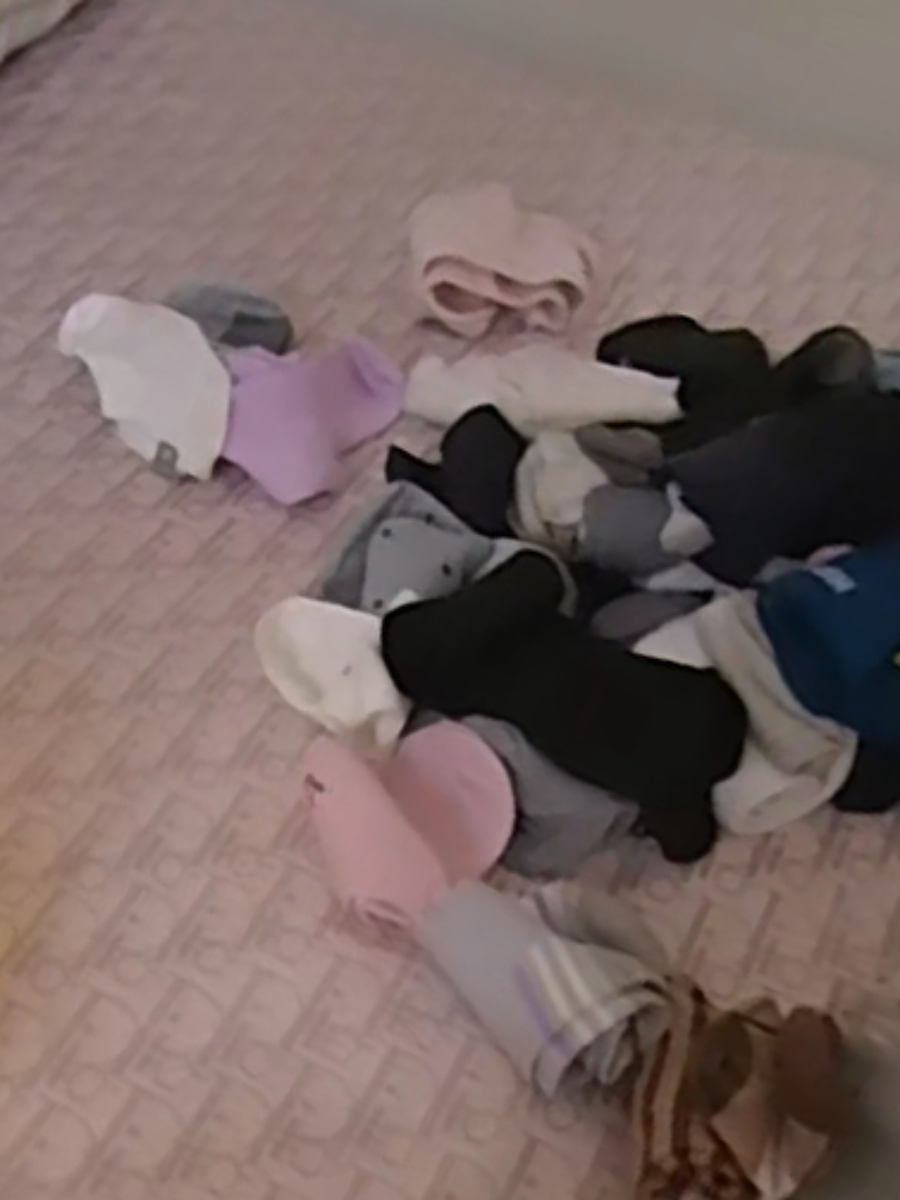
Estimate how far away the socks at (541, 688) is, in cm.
62.9
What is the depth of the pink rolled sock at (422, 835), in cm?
60.0
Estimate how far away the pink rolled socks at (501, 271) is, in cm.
87.7
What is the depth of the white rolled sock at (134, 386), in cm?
78.3
